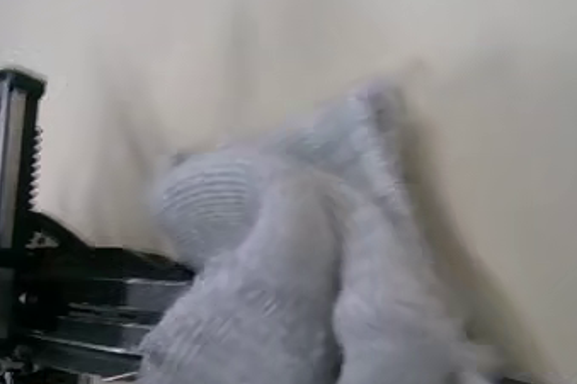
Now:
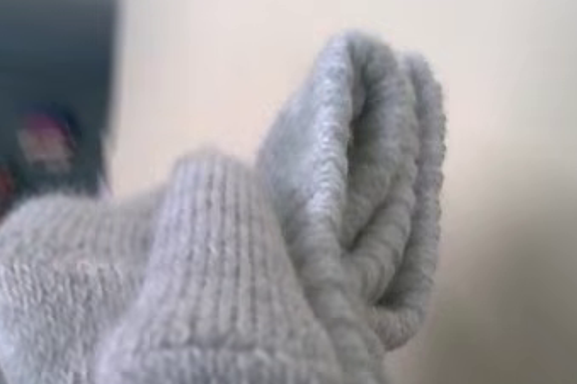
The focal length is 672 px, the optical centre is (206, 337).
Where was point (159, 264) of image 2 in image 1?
moved
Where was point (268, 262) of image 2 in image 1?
moved
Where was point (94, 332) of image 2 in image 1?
moved
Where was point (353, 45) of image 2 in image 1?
moved
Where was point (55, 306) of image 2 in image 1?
moved
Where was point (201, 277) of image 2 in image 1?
moved
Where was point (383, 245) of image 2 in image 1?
moved
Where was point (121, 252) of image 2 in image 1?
moved
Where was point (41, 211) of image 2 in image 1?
moved
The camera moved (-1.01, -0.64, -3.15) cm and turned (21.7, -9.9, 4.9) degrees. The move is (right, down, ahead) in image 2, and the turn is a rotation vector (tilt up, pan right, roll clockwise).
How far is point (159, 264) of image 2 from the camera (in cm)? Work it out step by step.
Match in image 1: it moved, so can't triangulate
Depth ≈ 6.7 cm
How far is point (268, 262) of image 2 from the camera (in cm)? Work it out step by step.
Match in image 1: it moved, so can't triangulate
Depth ≈ 6.6 cm
